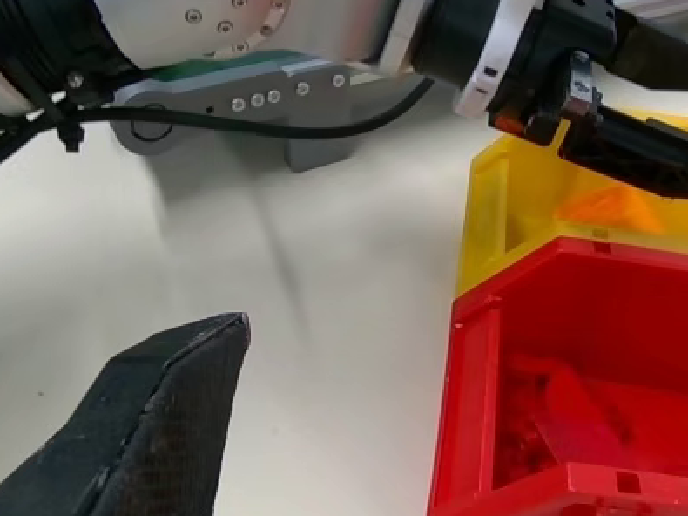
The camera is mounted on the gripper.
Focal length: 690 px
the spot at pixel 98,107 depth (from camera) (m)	0.294
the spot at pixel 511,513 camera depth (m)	0.202
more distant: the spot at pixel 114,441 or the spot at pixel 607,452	spot at pixel 607,452
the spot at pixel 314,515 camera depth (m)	0.281
